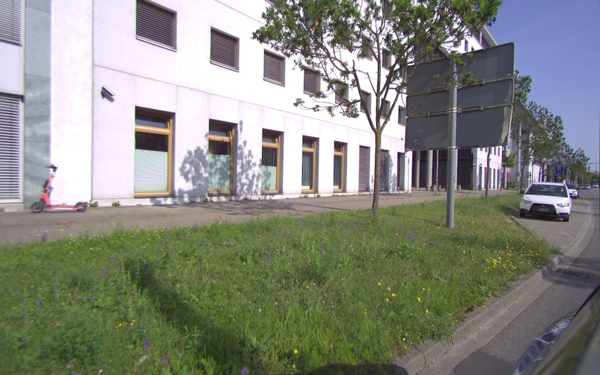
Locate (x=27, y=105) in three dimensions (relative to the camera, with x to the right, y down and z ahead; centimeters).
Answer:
(-707, -199, 818)

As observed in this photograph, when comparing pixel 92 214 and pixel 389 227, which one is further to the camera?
pixel 92 214

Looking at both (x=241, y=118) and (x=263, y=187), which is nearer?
(x=241, y=118)

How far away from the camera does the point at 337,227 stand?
6.84 metres

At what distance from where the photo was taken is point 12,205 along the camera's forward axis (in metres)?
8.02

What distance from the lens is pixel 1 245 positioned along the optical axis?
157 inches

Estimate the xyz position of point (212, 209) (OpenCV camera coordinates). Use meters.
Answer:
(-2.57, 0.75, 9.58)

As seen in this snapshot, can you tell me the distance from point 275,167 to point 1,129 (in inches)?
388

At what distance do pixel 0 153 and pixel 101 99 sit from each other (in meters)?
2.81

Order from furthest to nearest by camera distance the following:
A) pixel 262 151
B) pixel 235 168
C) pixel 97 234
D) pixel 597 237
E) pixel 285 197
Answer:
1. pixel 262 151
2. pixel 285 197
3. pixel 235 168
4. pixel 597 237
5. pixel 97 234

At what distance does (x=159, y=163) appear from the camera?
1115 centimetres

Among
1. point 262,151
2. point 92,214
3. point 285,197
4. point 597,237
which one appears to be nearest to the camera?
point 92,214

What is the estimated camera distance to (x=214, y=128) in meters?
19.0

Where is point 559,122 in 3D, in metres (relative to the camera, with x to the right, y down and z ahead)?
(21.42, -4.76, 25.19)

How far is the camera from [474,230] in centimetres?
812

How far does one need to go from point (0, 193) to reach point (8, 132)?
5.05ft

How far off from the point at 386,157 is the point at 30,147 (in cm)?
2013

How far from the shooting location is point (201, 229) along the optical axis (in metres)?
5.60

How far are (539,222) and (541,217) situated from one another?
1715 millimetres

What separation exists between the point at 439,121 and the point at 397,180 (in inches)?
600

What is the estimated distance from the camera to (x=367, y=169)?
2096cm

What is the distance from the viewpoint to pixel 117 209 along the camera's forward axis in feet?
28.5

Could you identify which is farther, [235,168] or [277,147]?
[277,147]
